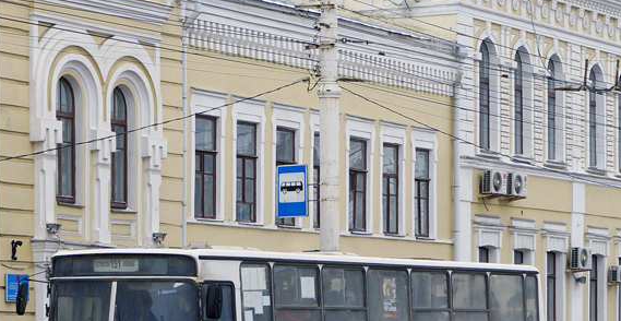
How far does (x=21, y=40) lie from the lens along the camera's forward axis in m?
27.6

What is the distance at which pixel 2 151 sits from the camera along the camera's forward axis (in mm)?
27190

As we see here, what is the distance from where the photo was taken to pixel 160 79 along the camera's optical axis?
30393 mm

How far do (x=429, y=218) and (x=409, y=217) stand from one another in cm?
96

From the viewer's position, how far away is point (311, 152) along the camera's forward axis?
34850mm

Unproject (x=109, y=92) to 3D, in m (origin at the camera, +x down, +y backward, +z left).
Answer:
(-1.15, -29.16, 3.37)

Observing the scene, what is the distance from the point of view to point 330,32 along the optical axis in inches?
994

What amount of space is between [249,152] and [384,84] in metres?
4.79

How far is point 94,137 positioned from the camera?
28.9 m

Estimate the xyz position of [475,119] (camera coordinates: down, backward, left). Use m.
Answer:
(-0.93, -40.03, -3.76)

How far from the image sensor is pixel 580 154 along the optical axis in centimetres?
4402

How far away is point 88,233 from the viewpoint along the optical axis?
2884 cm

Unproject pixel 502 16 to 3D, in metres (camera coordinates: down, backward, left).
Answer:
(-3.28, -40.30, -4.40)

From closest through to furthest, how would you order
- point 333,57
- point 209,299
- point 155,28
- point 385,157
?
point 209,299 < point 333,57 < point 155,28 < point 385,157

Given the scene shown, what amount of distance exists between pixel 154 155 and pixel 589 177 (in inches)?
675

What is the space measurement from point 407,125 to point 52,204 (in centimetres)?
1177

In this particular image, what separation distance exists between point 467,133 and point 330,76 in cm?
1494

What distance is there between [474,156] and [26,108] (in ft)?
48.0

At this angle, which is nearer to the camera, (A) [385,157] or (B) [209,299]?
(B) [209,299]

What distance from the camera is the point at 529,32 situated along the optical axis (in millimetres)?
41329

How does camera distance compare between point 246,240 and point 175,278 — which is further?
point 246,240

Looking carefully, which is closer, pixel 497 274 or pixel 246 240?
pixel 497 274

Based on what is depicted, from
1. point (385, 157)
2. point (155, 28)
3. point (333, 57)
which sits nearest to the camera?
point (333, 57)
